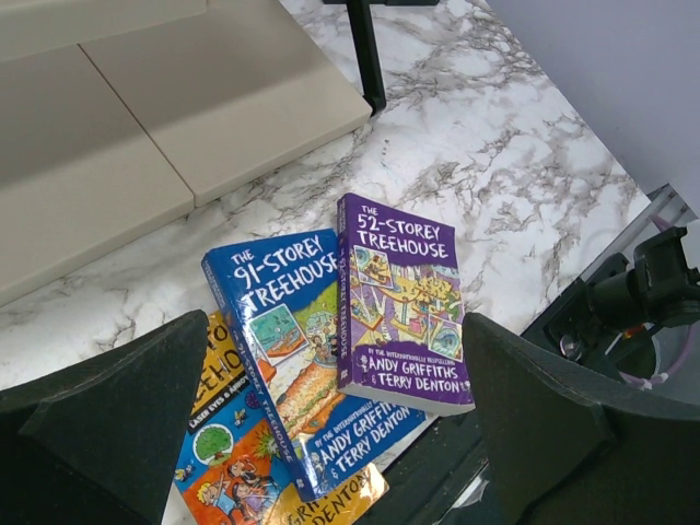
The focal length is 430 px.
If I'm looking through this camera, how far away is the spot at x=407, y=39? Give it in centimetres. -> 60.5 centimetres
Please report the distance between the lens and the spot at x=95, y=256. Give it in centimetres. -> 34.2 centimetres
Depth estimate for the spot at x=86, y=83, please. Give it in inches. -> 15.0 inches
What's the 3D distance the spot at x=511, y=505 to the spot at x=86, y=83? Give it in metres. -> 0.451 metres
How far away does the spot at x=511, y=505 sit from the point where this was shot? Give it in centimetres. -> 10.4 centimetres
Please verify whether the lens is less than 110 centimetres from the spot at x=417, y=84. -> yes
